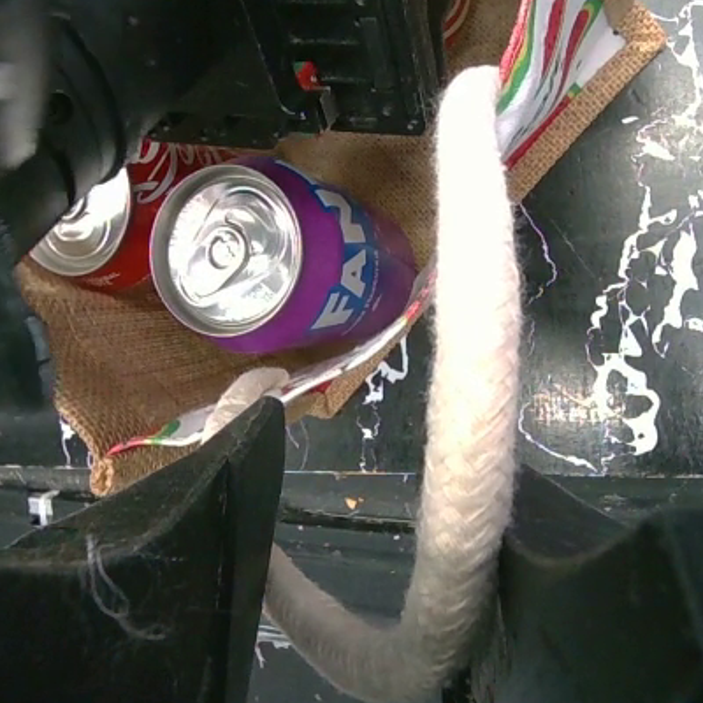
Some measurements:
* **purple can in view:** yes
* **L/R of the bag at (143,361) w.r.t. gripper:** left
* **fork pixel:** can't see any fork
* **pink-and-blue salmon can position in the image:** not found
